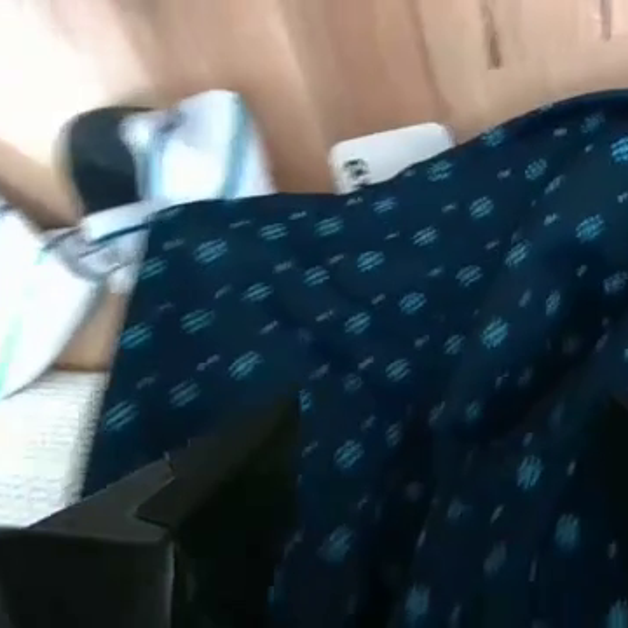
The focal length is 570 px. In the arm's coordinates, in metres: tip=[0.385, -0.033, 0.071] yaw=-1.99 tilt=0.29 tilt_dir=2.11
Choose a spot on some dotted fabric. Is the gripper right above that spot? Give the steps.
Dotted fabric: at (525, 332)
Going straight down, the gripper lands at: (454, 366)
Gap right in the image ≈ 0.015 m
Gap up in the image ≈ 0.007 m
Image right, in the arm's axes = (cos(yaw), sin(yaw)) = (cos(-1.99), sin(-1.99)) = (-0.407, -0.913)
Image up, in the arm's axes = (-sin(yaw), cos(yaw)) = (0.913, -0.407)
Move = gap right × image right + gap up × image up = 0.015 × (-0.407, -0.913) + 0.007 × (0.913, -0.407) = (0.000, -0.017) m
Goal = tip + move = (0.385, -0.033) + (0.000, -0.017) = (0.385, -0.050) m
Length of the move = √(0.000² + (-0.017)²) = 0.017 m
Lined up (within 0.02 m)? 0.017 < 0.02, so yes
